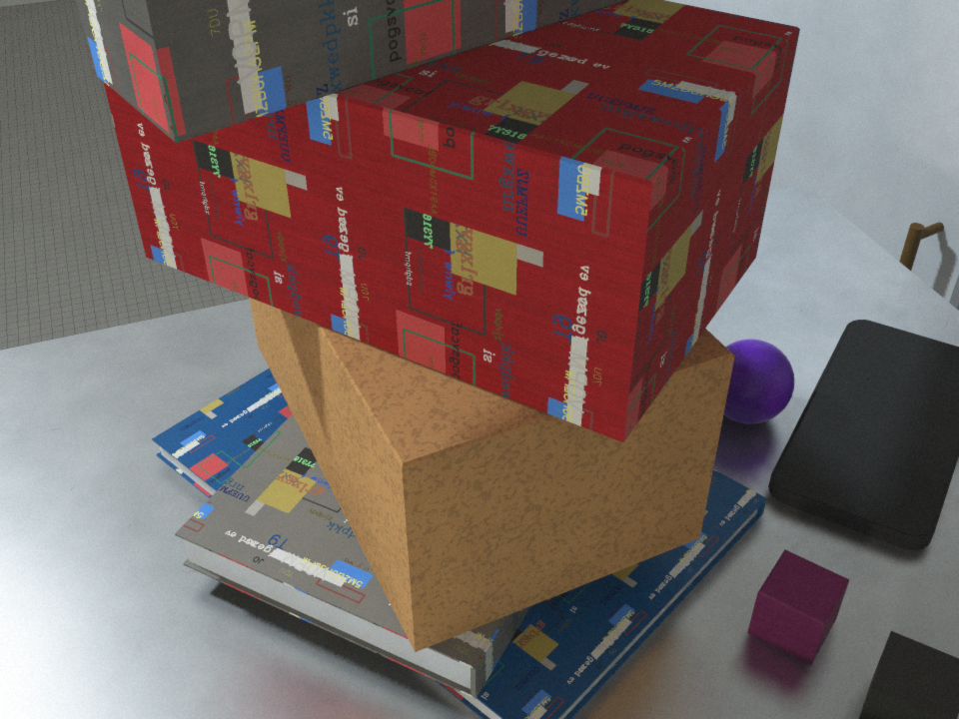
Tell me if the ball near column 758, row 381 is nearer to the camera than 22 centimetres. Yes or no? No.
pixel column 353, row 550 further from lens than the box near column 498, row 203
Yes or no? Yes.
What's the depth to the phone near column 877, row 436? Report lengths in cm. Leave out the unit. 48.2
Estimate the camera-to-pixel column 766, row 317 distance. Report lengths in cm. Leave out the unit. 56.6
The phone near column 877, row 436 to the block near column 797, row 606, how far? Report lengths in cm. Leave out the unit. 12.8
